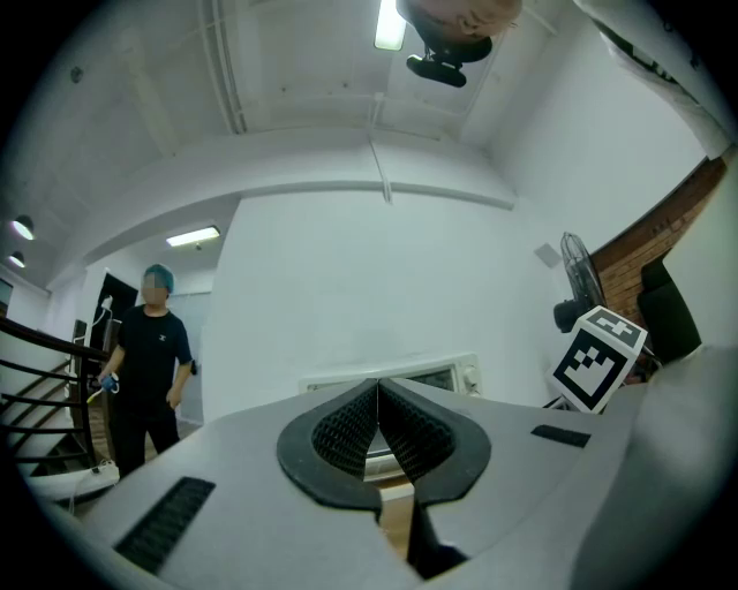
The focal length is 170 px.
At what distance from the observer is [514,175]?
135.5 centimetres

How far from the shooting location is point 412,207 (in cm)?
109.5

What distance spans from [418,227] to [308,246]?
665mm

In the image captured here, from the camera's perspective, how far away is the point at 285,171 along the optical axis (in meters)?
1.048

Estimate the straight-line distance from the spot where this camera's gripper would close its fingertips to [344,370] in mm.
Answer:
663

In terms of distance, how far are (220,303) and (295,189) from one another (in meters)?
0.858

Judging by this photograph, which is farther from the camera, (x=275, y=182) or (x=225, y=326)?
(x=275, y=182)

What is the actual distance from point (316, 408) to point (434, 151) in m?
2.079

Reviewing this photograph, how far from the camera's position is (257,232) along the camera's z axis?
0.882 metres

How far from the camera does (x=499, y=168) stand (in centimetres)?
151.1

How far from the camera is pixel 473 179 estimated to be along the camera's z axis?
131.2 cm

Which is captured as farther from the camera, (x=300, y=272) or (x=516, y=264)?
(x=516, y=264)

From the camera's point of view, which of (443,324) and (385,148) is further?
(385,148)

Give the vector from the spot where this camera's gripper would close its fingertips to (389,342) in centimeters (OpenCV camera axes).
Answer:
(6.2, 17.1, 65.6)

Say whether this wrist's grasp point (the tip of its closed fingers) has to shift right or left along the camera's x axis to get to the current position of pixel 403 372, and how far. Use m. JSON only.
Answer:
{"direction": "right", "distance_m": 0.055}

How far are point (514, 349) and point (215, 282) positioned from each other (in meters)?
1.721

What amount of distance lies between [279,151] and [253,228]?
0.882m

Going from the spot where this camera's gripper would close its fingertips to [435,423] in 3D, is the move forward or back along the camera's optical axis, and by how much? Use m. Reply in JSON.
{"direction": "back", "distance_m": 0.048}

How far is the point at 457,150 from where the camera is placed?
4.941ft

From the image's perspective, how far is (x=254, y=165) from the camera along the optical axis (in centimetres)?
105.5

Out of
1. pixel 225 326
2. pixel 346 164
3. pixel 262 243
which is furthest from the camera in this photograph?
pixel 346 164

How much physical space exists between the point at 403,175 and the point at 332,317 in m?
1.130

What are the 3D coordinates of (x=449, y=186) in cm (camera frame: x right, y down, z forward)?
(59.1, -84.3, 117.9)

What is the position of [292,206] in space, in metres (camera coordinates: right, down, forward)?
(-0.514, -0.547, 0.977)

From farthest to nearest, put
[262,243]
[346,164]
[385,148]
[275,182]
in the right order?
1. [385,148]
2. [346,164]
3. [275,182]
4. [262,243]

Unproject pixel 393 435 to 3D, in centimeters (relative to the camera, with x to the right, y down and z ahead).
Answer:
(1.2, 8.6, 8.8)

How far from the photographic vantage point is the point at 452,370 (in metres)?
0.376
